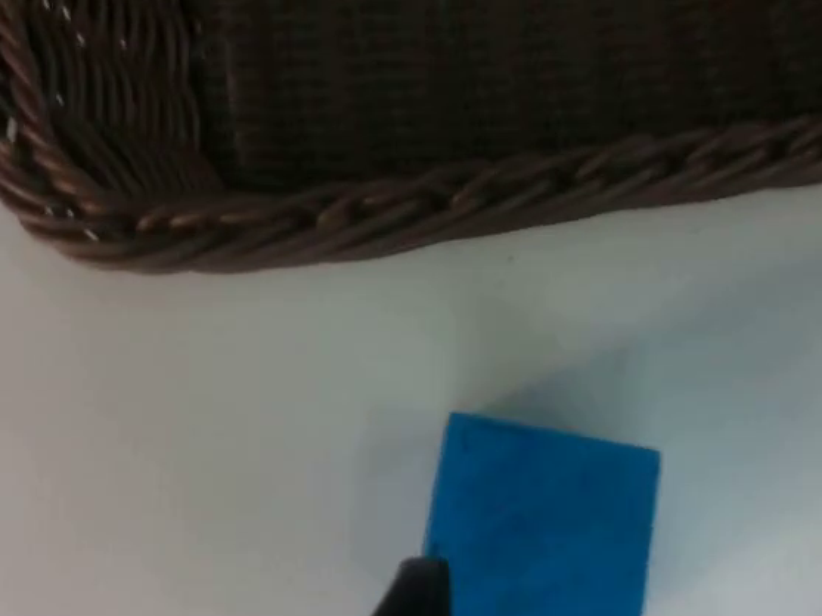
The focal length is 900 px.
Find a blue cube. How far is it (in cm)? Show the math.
Position in the image: (542, 513)
Edge pixels: (428, 521), (646, 561)
Span in the image = √((646 - 428)² + (561 - 521)²) = 222 px
Real span ≈ 4.9 cm
Distance = focal length · real span / span in the image = 900 · 4.9 / 222 = 19.9 cm
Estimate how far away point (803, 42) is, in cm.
26.5
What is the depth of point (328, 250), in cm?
18.7
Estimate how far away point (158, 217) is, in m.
0.183
